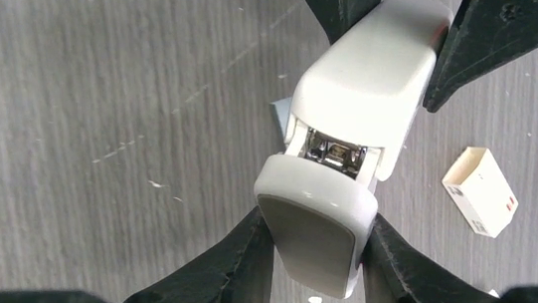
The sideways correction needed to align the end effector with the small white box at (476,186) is 0.093 meters right.
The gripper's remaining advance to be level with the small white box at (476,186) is 0.074 meters.
